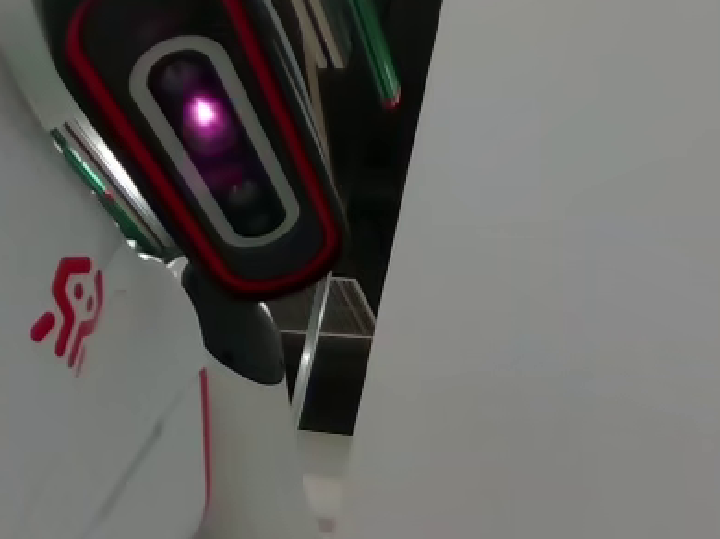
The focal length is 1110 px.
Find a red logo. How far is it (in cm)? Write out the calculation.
Position in the image: (78, 283)
Opposite edges: (55, 350), (88, 259)
Size in pixels = √((88 - 55)² + (350 - 259)²) = 97 px
Actual size ≈ 2.5 cm
Depth = focal length × actual size / size in pixels = 1110 × 2.5 / 97 = 28.6 cm
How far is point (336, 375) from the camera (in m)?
3.64
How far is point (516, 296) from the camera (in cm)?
80.9
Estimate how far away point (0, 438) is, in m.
0.27
